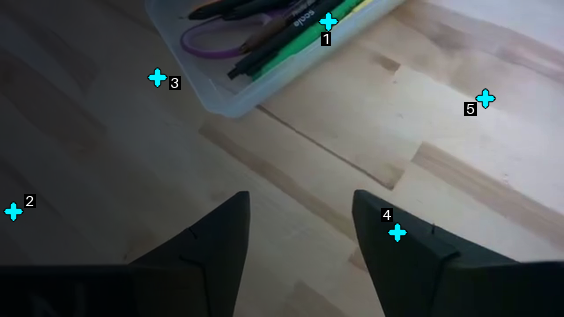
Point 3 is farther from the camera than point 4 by 191 mm.
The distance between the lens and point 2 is 268 mm.
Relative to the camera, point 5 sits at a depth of 202 mm.
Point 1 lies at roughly 223 mm from the camera.
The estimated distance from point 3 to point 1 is 160 mm.
